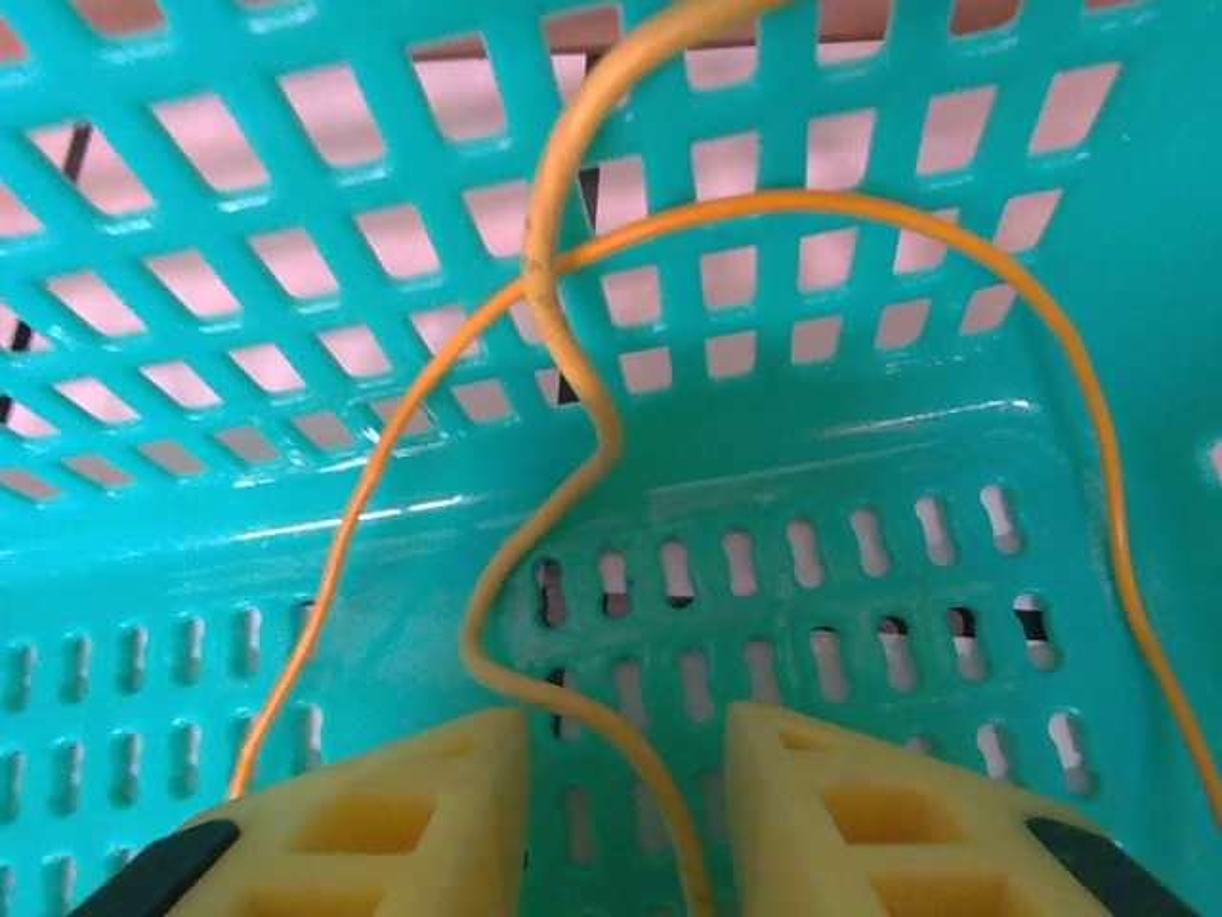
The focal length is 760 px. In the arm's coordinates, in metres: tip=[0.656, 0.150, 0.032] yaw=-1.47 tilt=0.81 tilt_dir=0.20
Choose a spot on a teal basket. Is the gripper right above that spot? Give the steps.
Teal basket: at (231, 516)
Spot straight below the gripper: (632, 744)
Gap right in the image ≈ -0.059 m
Gap up in the image ≈ 0.033 m
Image right, in the arm's axes = (cos(yaw), sin(yaw)) = (cos(-1.47), sin(-1.47)) = (0.101, -0.995)
Image up, in the arm's axes = (-sin(yaw), cos(yaw)) = (0.995, 0.101)
Move = gap right × image right + gap up × image up = -0.059 × (0.101, -0.995) + 0.033 × (0.995, 0.101) = (0.027, 0.062) m
Goal = tip + move = (0.656, 0.150) + (0.027, 0.062) = (0.683, 0.212) m
Distance to move = √(0.027² + 0.062²) = 0.068 m
Lined up (within 0.02 m)? 0.068 ≥ 0.02, so no
